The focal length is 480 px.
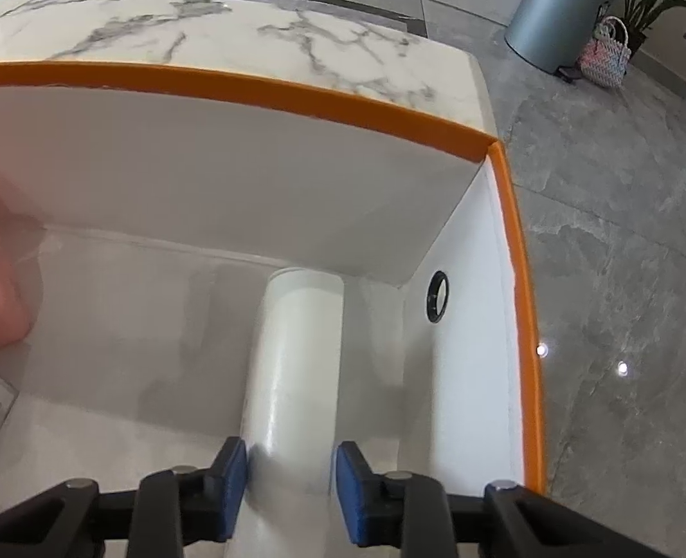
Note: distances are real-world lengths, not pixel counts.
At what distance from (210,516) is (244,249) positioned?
6.73 inches

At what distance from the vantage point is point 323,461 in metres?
0.142

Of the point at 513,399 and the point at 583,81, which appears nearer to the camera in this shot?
the point at 513,399

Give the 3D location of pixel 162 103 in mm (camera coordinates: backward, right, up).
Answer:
(-165, -66, 68)

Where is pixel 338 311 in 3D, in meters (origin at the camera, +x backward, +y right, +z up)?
(-0.173, -0.002, -0.011)

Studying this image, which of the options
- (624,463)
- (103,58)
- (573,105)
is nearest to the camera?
(103,58)

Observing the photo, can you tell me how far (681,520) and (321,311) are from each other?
3.063 ft

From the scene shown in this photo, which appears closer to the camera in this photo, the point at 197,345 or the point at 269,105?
the point at 269,105

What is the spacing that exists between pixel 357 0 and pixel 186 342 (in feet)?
4.531

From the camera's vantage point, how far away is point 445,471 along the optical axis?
164 millimetres

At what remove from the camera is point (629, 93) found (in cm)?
147.7

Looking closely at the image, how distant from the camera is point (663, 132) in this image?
140.1 cm

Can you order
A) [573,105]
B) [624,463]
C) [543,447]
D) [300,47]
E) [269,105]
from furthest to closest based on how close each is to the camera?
[573,105]
[624,463]
[300,47]
[269,105]
[543,447]

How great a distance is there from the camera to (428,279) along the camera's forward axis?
8.91 inches

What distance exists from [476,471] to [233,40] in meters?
0.368

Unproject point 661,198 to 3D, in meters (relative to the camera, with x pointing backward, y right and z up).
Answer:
(-1.155, 0.920, 0.257)

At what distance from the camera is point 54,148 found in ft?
0.598

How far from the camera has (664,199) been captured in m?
1.155

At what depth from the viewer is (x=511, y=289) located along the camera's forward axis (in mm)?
145

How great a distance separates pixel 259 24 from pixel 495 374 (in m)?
0.373

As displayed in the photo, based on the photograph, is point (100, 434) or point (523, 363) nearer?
point (523, 363)

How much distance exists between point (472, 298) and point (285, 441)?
85 mm

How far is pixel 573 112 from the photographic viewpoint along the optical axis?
1.233 metres
